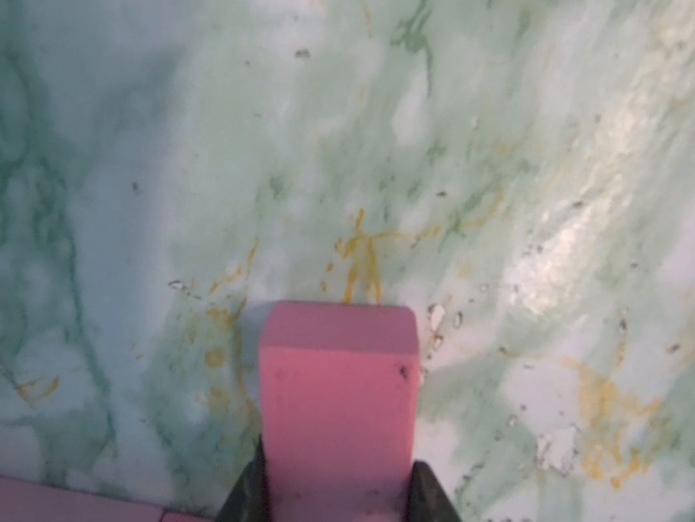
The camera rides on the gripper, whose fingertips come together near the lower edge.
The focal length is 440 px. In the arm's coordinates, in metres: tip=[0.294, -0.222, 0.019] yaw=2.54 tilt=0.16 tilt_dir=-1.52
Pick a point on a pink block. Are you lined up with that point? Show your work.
Pink block: at (336, 404)
Spot straight below the gripper: (329, 485)
Gap right in the picture ≈ 0.002 m
Gap up in the picture ≈ 0.026 m
Picture right, in the arm's axes = (cos(yaw), sin(yaw)) = (cos(2.54), sin(2.54)) = (-0.824, 0.566)
Picture up, in the arm's axes = (-sin(yaw), cos(yaw)) = (-0.566, -0.824)
Move = gap right × picture right + gap up × picture up = 0.002 × (-0.824, 0.566) + 0.026 × (-0.566, -0.824) = (-0.016, -0.020) m
Goal = tip + move = (0.294, -0.222) + (-0.016, -0.020) = (0.278, -0.242) m
Distance to move = √((-0.016)² + (-0.020)²) = 0.026 m
Lined up (within 0.02 m)? 0.026 ≥ 0.02, so no
